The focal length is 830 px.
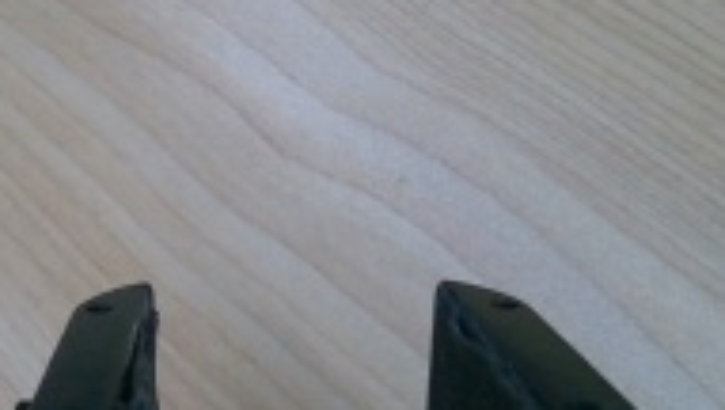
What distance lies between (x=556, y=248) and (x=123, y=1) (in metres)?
0.106

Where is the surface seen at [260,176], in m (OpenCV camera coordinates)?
(-0.021, -0.006, 0.165)

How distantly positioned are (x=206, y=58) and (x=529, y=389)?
0.123 m

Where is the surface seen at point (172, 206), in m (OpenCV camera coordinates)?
(-0.038, 0.000, 0.162)

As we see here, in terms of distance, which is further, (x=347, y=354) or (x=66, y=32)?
(x=66, y=32)

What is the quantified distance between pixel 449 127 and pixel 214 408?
2.85 inches

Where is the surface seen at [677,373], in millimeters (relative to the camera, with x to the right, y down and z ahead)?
(54, 30, 151)

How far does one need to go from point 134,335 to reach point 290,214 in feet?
0.259

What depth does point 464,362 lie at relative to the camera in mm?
87

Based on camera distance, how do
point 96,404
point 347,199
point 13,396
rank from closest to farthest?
point 96,404 → point 13,396 → point 347,199

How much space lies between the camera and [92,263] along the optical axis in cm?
15.6

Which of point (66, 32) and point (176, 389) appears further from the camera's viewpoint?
point (66, 32)

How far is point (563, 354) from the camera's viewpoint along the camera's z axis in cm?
8.2

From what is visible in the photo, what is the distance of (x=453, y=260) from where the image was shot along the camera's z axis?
6.26 inches

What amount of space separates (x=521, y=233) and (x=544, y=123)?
0.080 ft

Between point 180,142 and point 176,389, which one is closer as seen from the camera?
point 176,389

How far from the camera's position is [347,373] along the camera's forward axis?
0.149m

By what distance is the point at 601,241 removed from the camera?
0.531ft

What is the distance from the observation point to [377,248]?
0.160 metres

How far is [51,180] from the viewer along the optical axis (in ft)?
0.535

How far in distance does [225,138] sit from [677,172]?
0.087m

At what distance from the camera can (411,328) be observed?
0.153 metres

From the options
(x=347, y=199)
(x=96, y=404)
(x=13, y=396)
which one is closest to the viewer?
(x=96, y=404)
